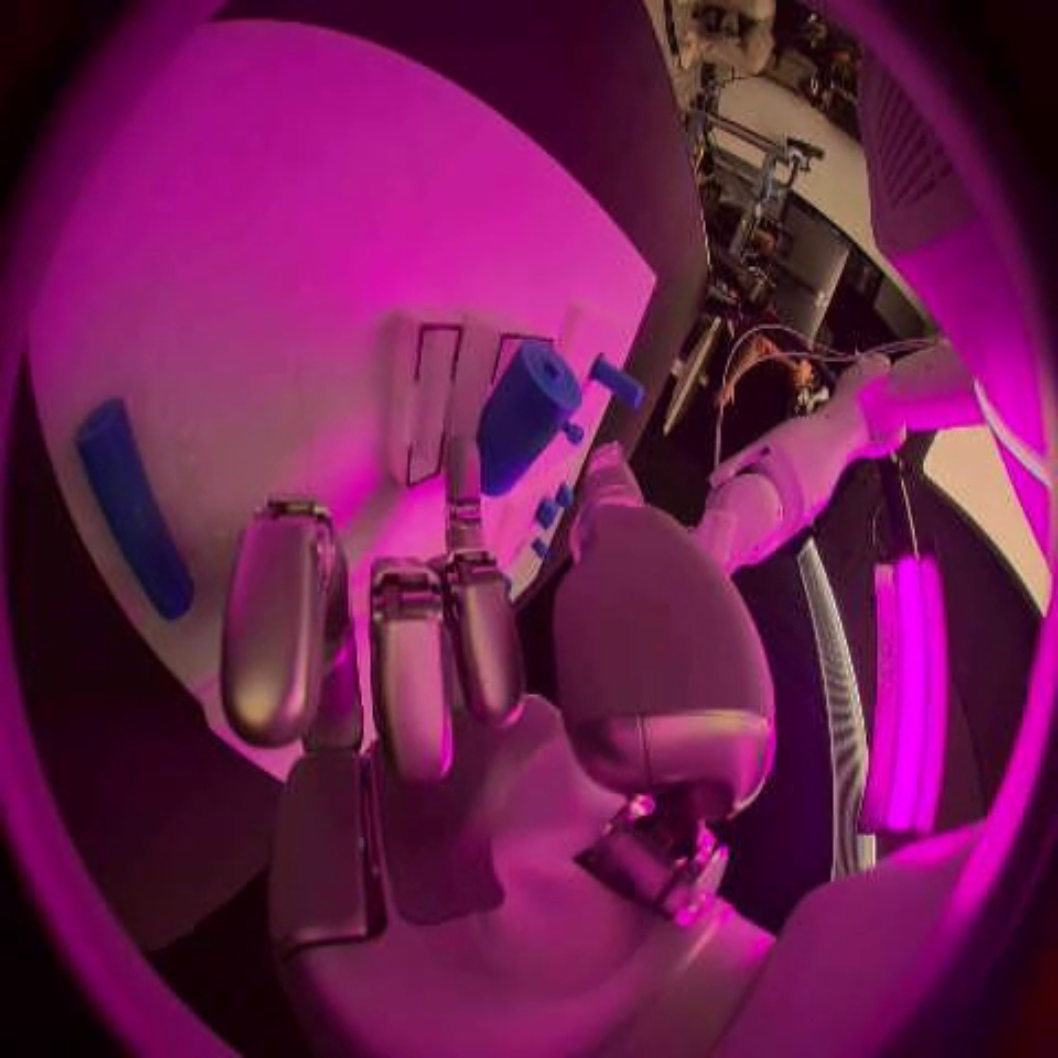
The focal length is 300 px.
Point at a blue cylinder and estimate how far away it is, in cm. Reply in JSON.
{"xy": [527, 411], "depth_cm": 11.5}
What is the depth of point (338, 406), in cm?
8.5
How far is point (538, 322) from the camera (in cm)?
14.6
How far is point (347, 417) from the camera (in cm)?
9.0
